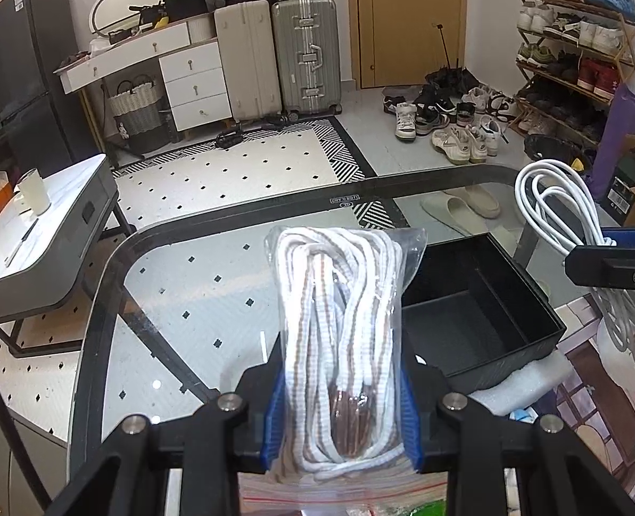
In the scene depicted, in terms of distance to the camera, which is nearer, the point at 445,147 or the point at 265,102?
the point at 445,147

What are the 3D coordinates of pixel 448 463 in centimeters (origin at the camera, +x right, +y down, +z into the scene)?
(3.0, 4.9, 6.2)

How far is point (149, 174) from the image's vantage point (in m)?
1.553

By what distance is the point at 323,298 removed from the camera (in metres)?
0.108

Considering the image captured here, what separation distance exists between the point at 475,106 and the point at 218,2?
1.627 metres

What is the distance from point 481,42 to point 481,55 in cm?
9.9

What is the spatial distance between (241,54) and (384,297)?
71.10 inches

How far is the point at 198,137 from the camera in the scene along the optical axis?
179.2 centimetres

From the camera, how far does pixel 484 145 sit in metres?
1.239

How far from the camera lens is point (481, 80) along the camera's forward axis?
1.945 meters

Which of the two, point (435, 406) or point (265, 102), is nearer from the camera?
point (435, 406)

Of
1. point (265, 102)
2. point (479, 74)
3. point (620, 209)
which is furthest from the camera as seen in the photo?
point (479, 74)

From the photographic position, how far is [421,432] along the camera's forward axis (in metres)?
0.069

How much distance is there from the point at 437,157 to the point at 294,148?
67.4 centimetres

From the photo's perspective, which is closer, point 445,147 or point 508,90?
point 445,147

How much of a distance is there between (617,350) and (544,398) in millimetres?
116

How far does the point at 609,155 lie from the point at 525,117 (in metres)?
0.711

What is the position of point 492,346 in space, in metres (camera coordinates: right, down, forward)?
(0.155, 0.080, 0.255)

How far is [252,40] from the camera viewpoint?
142.8cm

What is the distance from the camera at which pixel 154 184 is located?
146.1cm

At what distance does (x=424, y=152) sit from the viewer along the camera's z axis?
4.595 feet

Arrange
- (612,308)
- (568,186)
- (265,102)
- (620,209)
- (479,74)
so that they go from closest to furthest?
(612,308), (568,186), (620,209), (265,102), (479,74)

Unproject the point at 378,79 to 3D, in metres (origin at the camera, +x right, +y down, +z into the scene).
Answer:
(0.432, -1.324, 2.129)
